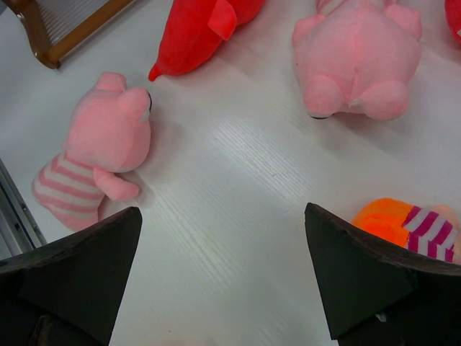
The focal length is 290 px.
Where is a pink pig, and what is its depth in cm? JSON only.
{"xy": [357, 54], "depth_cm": 23.5}
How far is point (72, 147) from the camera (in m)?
0.320
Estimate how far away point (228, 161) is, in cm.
33.9
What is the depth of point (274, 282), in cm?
29.2
